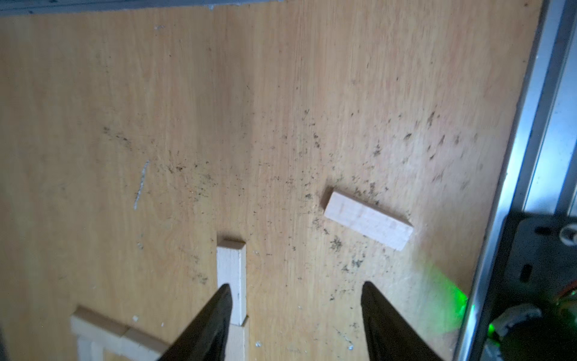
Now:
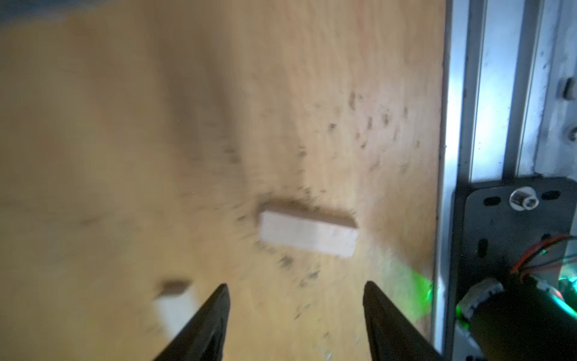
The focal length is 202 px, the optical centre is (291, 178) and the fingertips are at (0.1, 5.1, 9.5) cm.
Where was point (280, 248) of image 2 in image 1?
[333, 231]
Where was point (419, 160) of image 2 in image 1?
[479, 181]
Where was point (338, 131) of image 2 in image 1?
[413, 140]
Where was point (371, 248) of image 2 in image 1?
[417, 251]
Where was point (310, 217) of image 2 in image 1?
[372, 207]
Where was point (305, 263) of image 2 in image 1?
[352, 250]
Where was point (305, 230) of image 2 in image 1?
[366, 217]
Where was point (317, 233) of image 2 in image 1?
[376, 222]
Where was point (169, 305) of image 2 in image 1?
[222, 257]
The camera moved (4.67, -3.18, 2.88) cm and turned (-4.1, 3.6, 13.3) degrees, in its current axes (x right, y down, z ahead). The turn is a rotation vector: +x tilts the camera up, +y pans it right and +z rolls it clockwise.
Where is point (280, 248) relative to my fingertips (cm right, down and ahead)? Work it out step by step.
In image 1: (333, 231)
Lens distortion: small
Without the rotation = (333, 231) rotated by (4.1, -3.6, -13.3) degrees = (329, 206)
Disparity in x = 329 - 280 = 49 px
Pixels from centre = 329 - 291 = 38 px
Depth = (focal length × move right - pixels from centre × move ahead) / disparity = (202 × 4.67 - 38 × 2.88) / 49 = (943.34 - 109.44) / 49 = 833.9 / 49 = 17.0 cm
Right of the camera ≈ -0.9 cm
Down from the camera ≈ 5.5 cm
From the fingertips = (right, down, depth) - fingertips = (-0.9, 5.5, 17.0) - (0.1, 5.1, 9.5) = (-1.0, 0.4, 7.5) cm
Between the fingers? no
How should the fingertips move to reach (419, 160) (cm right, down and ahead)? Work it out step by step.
In image 1: (479, 181)
Lens distortion: small
Without the rotation = (479, 181) rotated by (4.1, -3.6, -13.3) degrees = (452, 127)
Disparity in x = 452 - 419 = 33 px
Pixels from centre = 452 - 291 = 161 px
Depth = (focal length × move right - pixels from centre × move ahead) / disparity = (202 × 4.67 - 161 × 2.88) / 33 = (943.34 - 463.68) / 33 = 479.66 / 33 = 14.5 cm
Right of the camera = (x - centre x) × depth / focal length = (419 - 291) × 14.5 / 202 = 9.2 cm
Down from the camera = (y - centre y) × depth / focal length = (160 - 178) × 14.5 / 202 = -1.3 cm
From the fingertips = (right, down, depth) - fingertips = (9.2, -1.3, 14.5) - (0.1, 5.1, 9.5) = (9.1, -6.4, 5.0) cm
Between the fingers? no
